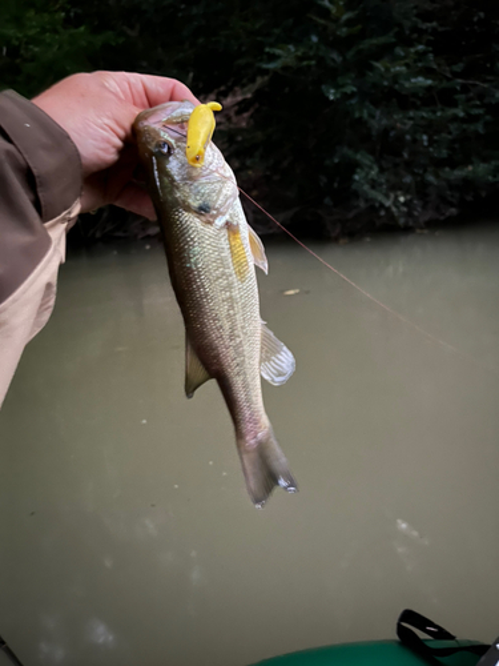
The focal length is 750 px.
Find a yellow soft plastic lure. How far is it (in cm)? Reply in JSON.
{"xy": [200, 132], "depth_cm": 52.7}
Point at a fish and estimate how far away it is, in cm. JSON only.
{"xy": [217, 289], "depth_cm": 55.3}
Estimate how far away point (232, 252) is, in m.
0.557
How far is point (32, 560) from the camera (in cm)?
82.7
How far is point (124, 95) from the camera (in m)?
0.632
